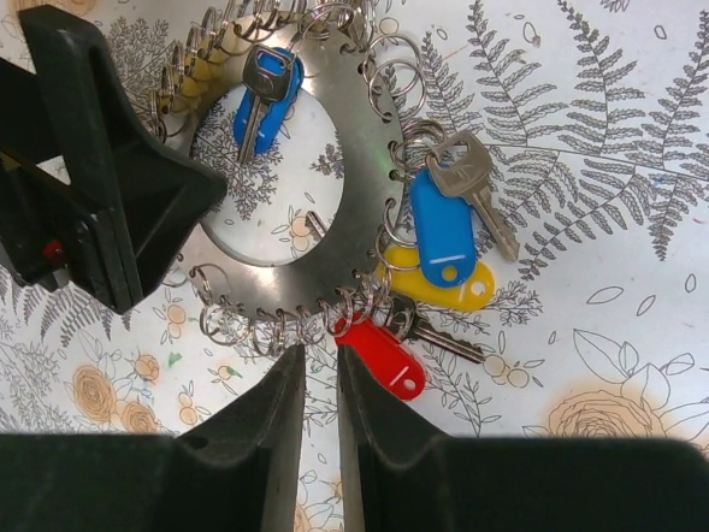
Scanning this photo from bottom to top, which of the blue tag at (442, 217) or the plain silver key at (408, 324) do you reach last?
The blue tag.
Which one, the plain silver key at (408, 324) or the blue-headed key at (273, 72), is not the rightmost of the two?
The blue-headed key.
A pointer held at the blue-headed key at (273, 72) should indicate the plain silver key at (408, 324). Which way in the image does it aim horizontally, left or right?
Right.
